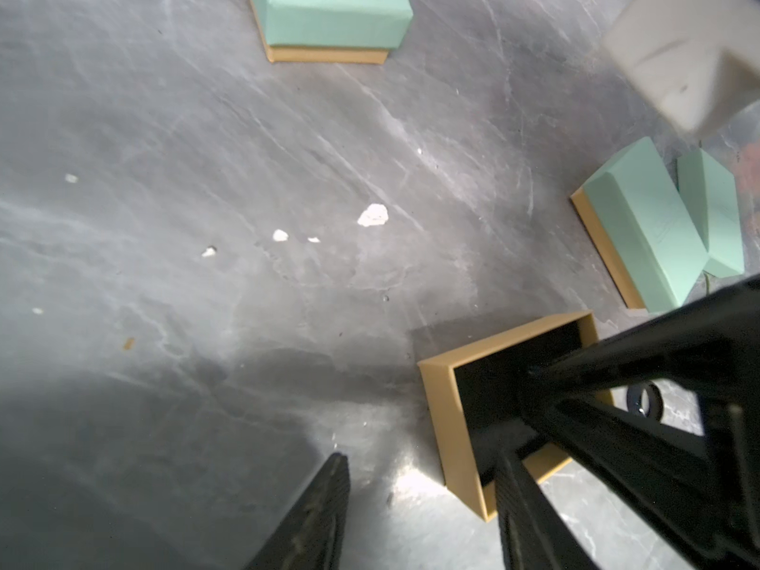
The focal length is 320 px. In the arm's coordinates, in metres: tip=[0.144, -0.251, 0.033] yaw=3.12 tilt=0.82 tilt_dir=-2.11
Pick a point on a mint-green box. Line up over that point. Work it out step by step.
Mint-green box: pixel (643, 232)
Going straight down, the gripper lands at: (395, 448)
Offset right in the picture: about 0.123 m
Offset up in the picture: about 0.090 m
Picture right, in the arm's axes = (cos(yaw), sin(yaw)) = (cos(3.12), sin(3.12)) = (-1.000, 0.022)
Picture up, in the arm's axes = (-sin(yaw), cos(yaw)) = (-0.022, -1.000)
Move = offset right * picture right + offset up * picture up = 0.123 * (-1.000, 0.022) + 0.090 * (-0.022, -1.000) = (-0.125, -0.087) m
Goal = tip + move = (0.144, -0.251) + (-0.125, -0.087) = (0.019, -0.338) m
Length of the move = sqrt((-0.125)^2 + (-0.087)^2) = 0.152 m
Lined up already (within 0.02 m)? 0.152 >= 0.02, so no
